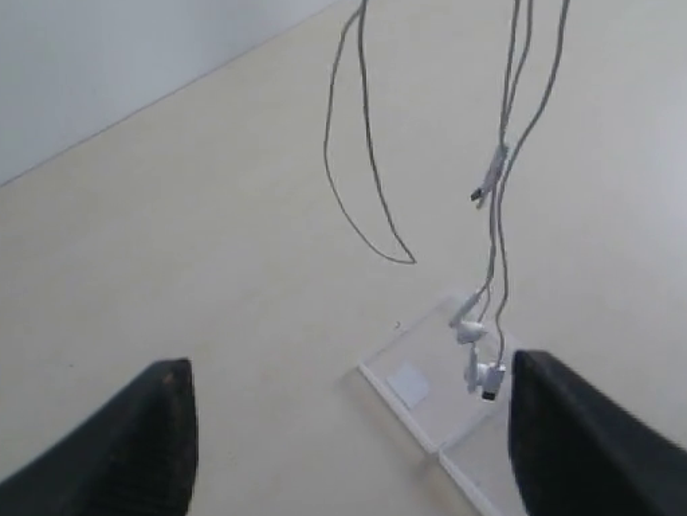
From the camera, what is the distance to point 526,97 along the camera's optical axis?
0.700 metres

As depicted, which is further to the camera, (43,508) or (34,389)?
(34,389)

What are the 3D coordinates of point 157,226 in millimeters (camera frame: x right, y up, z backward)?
(-178, 30, -633)

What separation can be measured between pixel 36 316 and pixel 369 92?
15.74 inches

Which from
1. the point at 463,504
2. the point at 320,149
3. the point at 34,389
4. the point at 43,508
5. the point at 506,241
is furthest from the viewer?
the point at 320,149

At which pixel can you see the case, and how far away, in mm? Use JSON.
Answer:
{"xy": [438, 350], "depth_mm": 551}

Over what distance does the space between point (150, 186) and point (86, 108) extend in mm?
106

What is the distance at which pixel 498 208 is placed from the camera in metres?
0.618

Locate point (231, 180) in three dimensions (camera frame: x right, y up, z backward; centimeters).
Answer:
(-11.2, 7.8, -65.9)

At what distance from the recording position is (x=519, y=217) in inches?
24.35

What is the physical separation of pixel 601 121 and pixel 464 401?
339 mm

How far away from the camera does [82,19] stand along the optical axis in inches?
23.69

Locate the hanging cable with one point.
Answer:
(495, 172)

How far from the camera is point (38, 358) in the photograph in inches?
22.20

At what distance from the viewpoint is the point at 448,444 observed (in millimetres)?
507

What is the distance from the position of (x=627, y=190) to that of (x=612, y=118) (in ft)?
0.307

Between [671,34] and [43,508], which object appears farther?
[671,34]

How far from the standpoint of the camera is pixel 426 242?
60.8 centimetres

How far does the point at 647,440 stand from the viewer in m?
0.087
